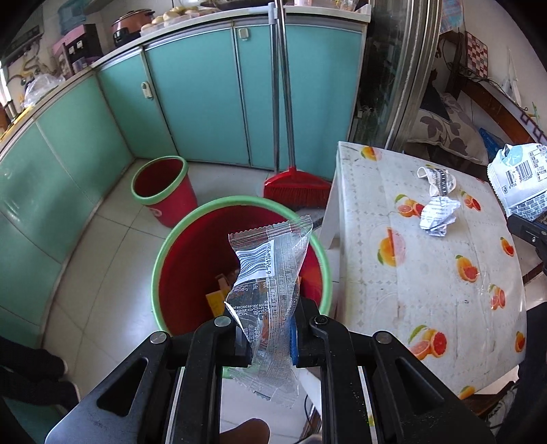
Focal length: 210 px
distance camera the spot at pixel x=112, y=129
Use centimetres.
90.4 cm
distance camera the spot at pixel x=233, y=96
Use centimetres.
69.6 cm
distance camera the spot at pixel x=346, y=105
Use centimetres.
61.5 cm
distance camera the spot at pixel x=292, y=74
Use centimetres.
57.5 cm
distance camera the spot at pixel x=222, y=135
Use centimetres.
87.7 cm
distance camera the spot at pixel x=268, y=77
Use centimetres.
59.9 cm
